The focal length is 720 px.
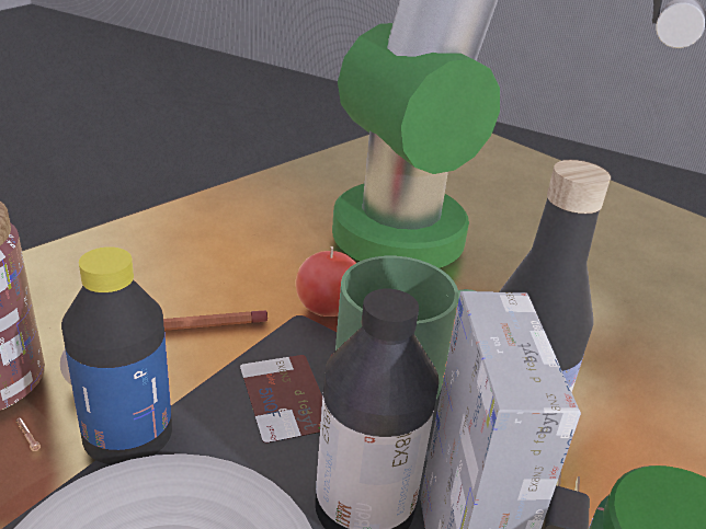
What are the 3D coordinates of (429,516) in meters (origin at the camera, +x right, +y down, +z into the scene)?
(0.048, 0.158, 0.446)

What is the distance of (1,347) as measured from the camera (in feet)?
1.607

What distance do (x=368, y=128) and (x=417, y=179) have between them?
0.068m

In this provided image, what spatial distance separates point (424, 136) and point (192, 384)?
291 millimetres

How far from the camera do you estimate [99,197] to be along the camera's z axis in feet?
8.059

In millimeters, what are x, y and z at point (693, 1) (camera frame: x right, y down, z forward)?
(382, -295, 794)

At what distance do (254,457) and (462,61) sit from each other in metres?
0.366

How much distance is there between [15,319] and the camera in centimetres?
49.3

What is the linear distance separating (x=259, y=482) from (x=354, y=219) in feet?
1.088

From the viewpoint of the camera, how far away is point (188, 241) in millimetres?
729

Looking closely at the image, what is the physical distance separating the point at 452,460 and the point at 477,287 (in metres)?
0.327

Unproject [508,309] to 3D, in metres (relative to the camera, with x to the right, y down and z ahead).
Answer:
(0.081, 0.024, 0.373)

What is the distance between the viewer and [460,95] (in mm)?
631

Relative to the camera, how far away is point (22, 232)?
223.4cm

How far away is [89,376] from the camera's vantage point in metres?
0.441

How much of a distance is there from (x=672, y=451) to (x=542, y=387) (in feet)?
0.897

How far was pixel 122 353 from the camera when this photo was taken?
43.3 centimetres

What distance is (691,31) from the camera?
0.801 metres
